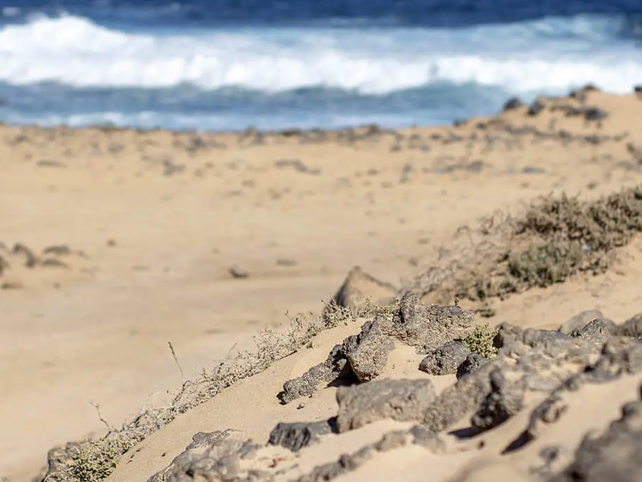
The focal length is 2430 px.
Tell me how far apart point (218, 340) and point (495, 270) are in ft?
8.03

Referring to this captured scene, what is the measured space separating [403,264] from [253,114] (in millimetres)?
26899

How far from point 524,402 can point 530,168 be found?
21355 mm

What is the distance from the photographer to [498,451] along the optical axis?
5189 millimetres

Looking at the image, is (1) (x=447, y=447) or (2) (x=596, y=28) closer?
(1) (x=447, y=447)

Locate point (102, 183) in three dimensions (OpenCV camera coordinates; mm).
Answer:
(-2321, -608, 25851)

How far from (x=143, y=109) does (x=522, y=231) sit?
1329 inches

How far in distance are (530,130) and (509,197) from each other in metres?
9.08

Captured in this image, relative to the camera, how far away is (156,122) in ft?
139

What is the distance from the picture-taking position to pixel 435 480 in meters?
5.03

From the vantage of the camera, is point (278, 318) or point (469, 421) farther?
point (278, 318)

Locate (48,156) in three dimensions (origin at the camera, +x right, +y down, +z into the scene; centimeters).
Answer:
(-329, -102, 2926)

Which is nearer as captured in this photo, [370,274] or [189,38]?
[370,274]

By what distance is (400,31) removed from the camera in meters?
73.6

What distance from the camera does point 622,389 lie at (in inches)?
199

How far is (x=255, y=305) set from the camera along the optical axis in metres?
16.0

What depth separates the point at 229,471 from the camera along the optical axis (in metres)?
5.87

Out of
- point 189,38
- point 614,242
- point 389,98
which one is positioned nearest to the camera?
point 614,242

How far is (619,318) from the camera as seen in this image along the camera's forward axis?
35.2ft

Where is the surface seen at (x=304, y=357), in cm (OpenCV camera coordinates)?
(-6, 40, 835)

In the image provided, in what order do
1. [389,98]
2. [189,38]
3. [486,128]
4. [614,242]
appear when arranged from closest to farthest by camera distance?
1. [614,242]
2. [486,128]
3. [389,98]
4. [189,38]

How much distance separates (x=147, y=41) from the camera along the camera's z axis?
6766cm

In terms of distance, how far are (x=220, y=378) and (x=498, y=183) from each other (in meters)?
16.4
